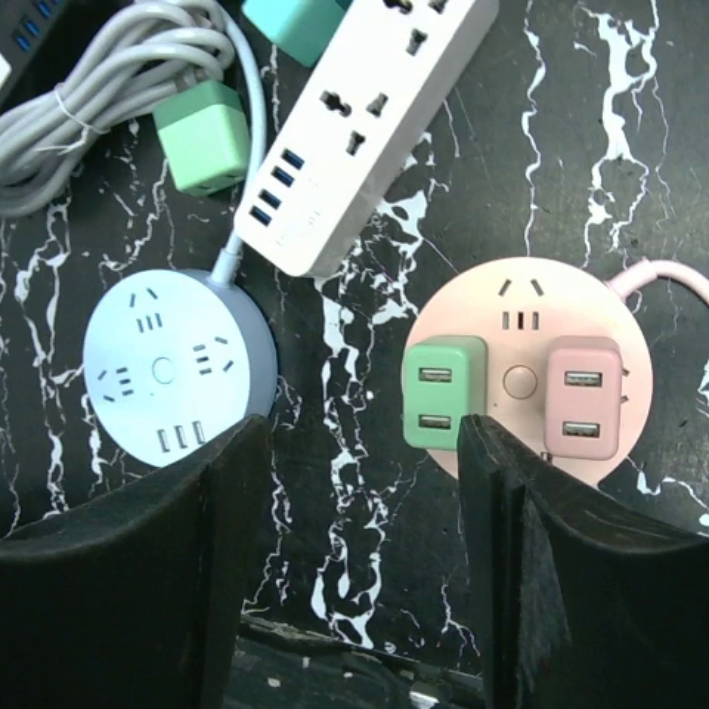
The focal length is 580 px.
Which side of the pink round socket hub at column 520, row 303 needs a block so the green cube at column 203, row 126 can't slide sideways into it, left or right, from the camera's view? Format: JSON
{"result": "left"}
To close the horizontal gap between the pink round socket hub and the gripper by moving only the pink round socket hub, should it be shifted left or right? Format: JSON
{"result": "left"}
Were the wrist camera rolled upside down about its lens axis, would the plug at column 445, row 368 show up to the right or left of the green cube at column 203, row 126? Format: JSON
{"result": "left"}
